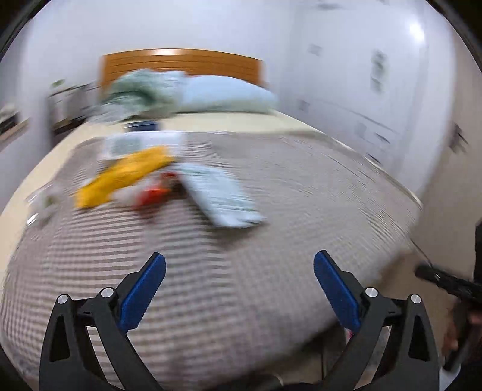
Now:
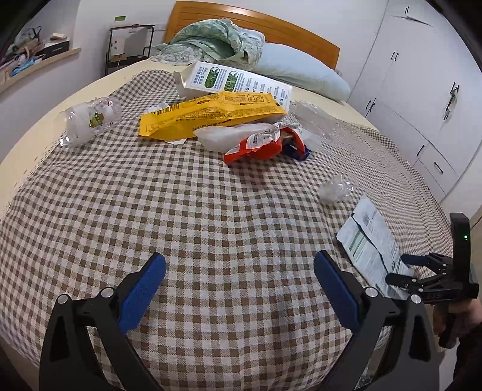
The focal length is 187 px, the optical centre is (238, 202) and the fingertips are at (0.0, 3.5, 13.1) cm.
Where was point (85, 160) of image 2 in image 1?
[48, 231]
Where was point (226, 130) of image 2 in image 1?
[130, 189]
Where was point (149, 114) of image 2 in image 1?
[82, 188]
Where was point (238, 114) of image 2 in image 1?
[139, 172]
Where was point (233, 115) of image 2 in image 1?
[136, 174]
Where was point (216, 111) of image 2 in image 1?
[125, 175]
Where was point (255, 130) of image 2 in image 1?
[147, 183]
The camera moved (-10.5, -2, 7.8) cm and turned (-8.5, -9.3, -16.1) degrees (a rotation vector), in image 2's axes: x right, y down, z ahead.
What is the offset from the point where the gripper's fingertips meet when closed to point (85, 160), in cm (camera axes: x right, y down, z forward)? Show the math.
Same point in image 1: (48, 231)
Lens distortion: too large to triangulate
Depth by eye ≈ 17.8 cm
Right of the camera ≈ -20.1 cm
Down from the camera ≈ -5.5 cm
From the fingertips = (right, down, depth) − fingertips = (-20.1, -5.5, 17.8) − (0.0, 3.5, 13.1) = (-20.1, -9.0, 4.7) cm
Between the fingers? no
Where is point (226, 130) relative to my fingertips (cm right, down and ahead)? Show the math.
Same point in image 1: (130, 189)
Lens distortion: too large to triangulate
Depth by eye ≈ 22.3 cm
Right of the camera ≈ -1.5 cm
Down from the camera ≈ -9.2 cm
From the fingertips = (right, down, depth) − fingertips = (-1.5, -9.2, 22.3) − (0.0, 3.5, 13.1) = (-1.5, -12.7, 9.2) cm
Between the fingers? no
